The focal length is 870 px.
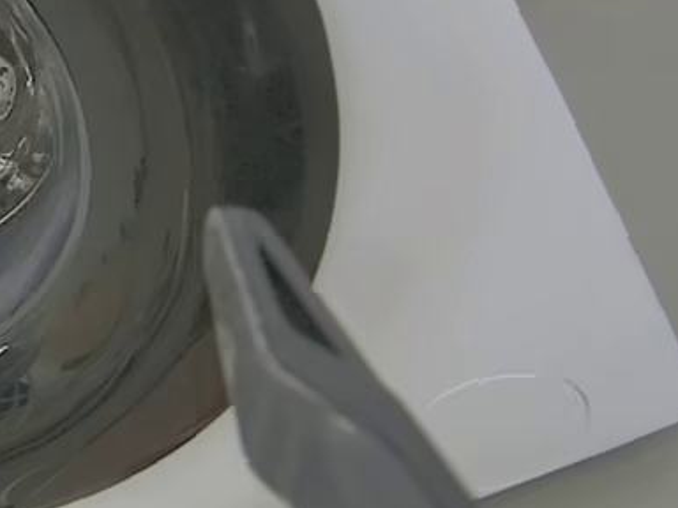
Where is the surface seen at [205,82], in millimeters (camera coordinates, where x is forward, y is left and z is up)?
(341, 49, 67)

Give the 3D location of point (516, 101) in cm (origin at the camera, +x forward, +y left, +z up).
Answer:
(43.3, -7.4, 6.9)

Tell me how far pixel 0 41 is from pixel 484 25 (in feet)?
0.700

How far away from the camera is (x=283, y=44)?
328 millimetres

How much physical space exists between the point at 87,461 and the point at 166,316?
10.9 cm

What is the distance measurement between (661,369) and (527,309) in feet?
0.332

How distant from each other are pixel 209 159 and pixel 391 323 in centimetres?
17.7

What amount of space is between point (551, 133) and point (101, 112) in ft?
0.684

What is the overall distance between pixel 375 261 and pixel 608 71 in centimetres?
47.1

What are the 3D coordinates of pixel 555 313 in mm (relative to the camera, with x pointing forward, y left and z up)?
(530, -107, -30)

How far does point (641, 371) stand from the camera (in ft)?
1.892

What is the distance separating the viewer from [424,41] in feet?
1.307

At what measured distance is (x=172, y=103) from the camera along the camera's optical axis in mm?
350

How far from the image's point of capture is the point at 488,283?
505mm

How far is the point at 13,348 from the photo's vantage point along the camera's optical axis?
44.2cm

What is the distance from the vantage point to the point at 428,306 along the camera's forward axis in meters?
0.507

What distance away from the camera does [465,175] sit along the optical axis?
45.3 cm

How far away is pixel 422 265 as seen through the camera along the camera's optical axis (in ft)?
1.596
